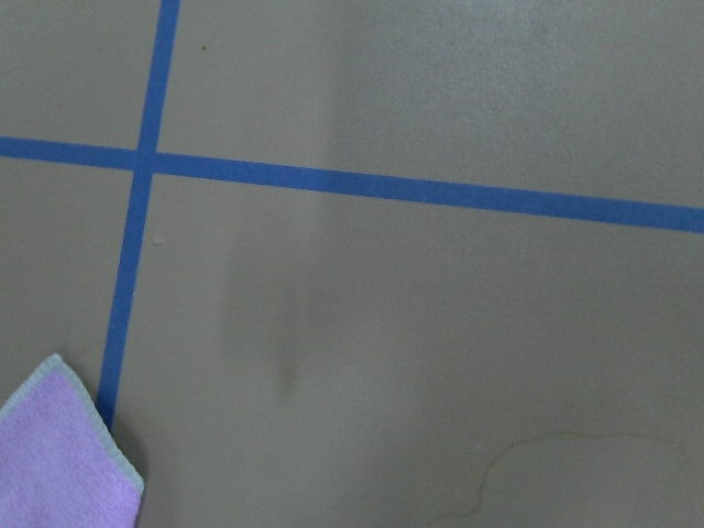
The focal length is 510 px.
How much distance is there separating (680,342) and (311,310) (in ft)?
0.502

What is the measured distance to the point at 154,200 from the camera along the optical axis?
24.2cm

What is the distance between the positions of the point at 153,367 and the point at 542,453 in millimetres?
176

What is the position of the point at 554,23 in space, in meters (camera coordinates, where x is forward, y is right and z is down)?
(0.220, 0.087, -0.103)

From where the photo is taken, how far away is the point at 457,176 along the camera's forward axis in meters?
0.222

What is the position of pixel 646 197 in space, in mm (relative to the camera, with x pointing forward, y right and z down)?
(210, 121, -27)

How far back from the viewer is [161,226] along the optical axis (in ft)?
0.790

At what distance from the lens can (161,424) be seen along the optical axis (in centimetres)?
23.5

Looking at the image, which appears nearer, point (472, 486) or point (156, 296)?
point (472, 486)

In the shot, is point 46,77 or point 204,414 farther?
point 46,77

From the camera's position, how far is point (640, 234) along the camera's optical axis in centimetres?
21.0

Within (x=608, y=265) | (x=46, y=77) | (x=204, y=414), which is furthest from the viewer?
(x=46, y=77)

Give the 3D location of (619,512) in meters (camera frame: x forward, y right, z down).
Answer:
(0.205, 0.108, 0.101)

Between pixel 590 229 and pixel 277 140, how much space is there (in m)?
0.142

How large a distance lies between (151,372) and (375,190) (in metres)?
0.134

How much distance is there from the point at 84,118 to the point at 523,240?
21.6 centimetres

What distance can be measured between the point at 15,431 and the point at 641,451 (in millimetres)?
280

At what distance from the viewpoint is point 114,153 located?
0.809 feet

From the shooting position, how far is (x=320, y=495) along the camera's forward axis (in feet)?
0.731

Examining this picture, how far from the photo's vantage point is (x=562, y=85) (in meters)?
0.218

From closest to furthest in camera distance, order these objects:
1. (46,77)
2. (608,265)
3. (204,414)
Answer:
(608,265) → (204,414) → (46,77)

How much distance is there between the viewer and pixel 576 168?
215 millimetres
